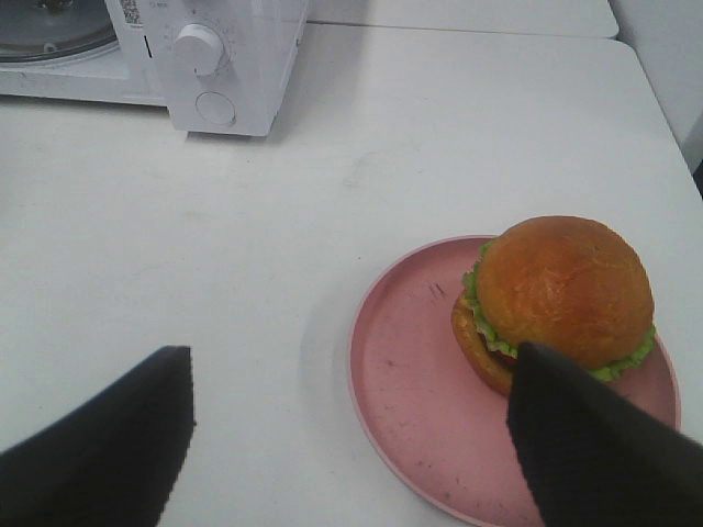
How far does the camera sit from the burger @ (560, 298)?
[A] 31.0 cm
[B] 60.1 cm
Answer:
A
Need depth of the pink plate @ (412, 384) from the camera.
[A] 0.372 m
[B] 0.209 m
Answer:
A
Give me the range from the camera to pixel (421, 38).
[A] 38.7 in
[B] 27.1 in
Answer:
B
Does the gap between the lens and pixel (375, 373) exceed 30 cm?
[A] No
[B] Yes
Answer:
B
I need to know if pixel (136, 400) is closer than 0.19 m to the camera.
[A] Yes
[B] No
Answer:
A
